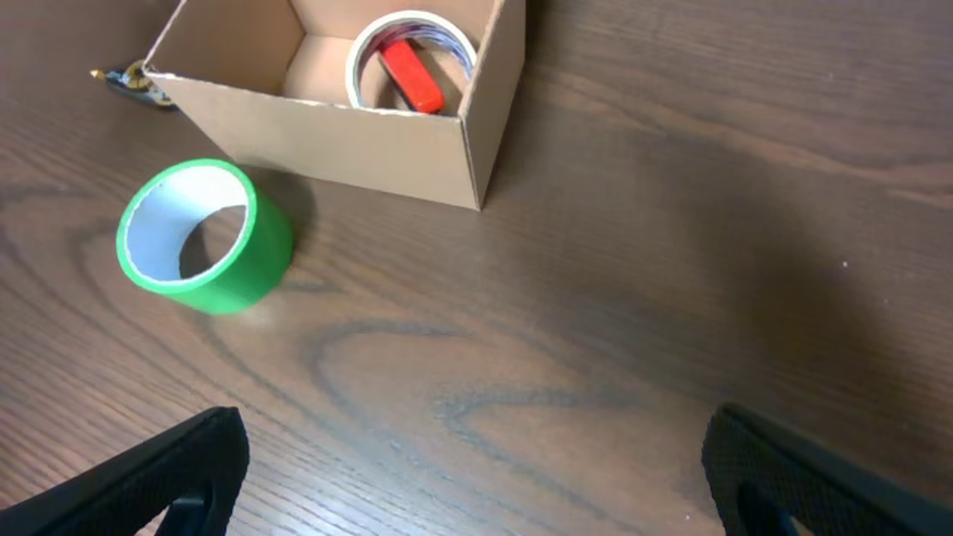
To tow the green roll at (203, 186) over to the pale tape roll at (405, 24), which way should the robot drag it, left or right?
right
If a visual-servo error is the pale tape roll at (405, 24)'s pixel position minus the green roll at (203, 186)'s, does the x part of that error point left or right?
right
